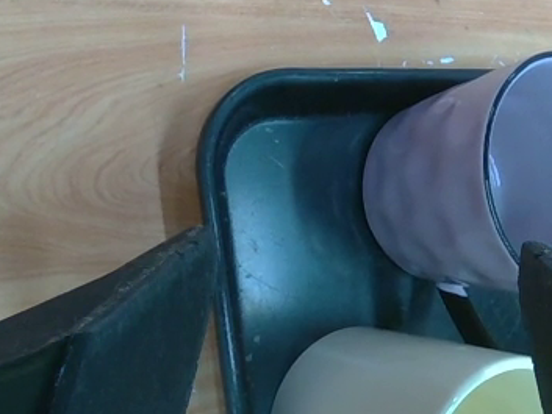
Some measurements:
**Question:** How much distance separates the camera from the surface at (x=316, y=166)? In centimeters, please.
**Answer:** 26.1 centimeters

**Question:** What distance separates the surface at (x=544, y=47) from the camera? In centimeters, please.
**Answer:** 32.4 centimeters

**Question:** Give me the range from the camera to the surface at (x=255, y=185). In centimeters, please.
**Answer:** 24.9 centimeters

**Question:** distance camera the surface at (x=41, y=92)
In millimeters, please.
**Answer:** 221 millimeters

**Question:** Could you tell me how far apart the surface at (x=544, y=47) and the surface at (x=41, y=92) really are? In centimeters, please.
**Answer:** 25.8 centimeters

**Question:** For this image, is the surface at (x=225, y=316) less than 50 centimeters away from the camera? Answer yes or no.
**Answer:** Yes

